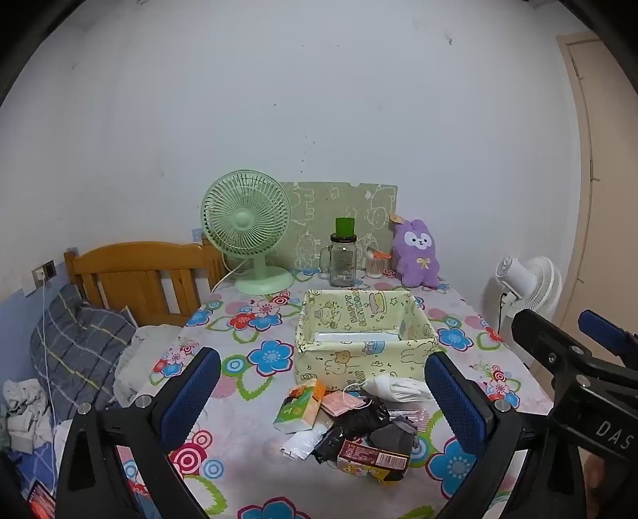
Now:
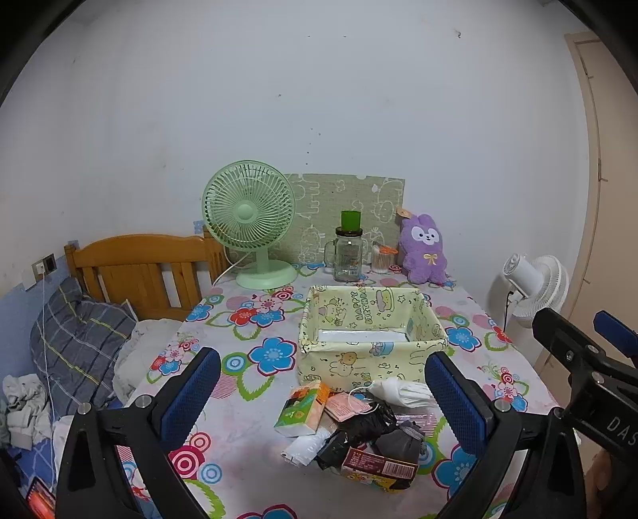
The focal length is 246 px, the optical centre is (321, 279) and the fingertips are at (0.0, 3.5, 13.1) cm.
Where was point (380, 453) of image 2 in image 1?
[374, 446]
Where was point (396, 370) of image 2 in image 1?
[389, 368]
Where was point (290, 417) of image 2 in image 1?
[288, 413]
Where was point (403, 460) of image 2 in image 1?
[396, 452]
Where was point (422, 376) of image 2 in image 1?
[417, 375]
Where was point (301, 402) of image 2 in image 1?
[298, 399]
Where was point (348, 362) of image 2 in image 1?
[342, 360]
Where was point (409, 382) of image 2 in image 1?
[400, 379]
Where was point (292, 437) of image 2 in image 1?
[290, 433]
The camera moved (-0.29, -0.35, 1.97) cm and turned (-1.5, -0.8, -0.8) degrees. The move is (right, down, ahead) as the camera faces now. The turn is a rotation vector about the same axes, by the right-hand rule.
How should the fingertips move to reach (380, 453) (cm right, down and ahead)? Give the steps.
Same point in image 1: (374, 446)
Lens distortion: too large to triangulate
Depth by eye ≈ 22.7 cm
Right of the camera ≈ 6.8 cm
Down from the camera ≈ 20.2 cm
Offset = (right, down, depth) - fingertips = (6.8, 20.2, 22.7) - (0.0, 3.5, 13.1) = (6.8, 16.7, 9.6) cm
Would closing now pinch that exact spot? no
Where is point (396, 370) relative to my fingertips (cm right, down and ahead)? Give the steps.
Same point in image 1: (389, 368)
Lens distortion: small
Without the rotation = (389, 368) rotated by (1.5, 0.8, 0.8) degrees = (391, 362)
Disparity in y = 362 - 370 = -8 px, too small to triangulate
Depth by eye ≈ 29.8 cm
Right of the camera ≈ 9.9 cm
Down from the camera ≈ 12.0 cm
Offset = (right, down, depth) - fingertips = (9.9, 12.0, 29.8) - (0.0, 3.5, 13.1) = (9.9, 8.5, 16.7) cm
Would closing now pinch that exact spot? no
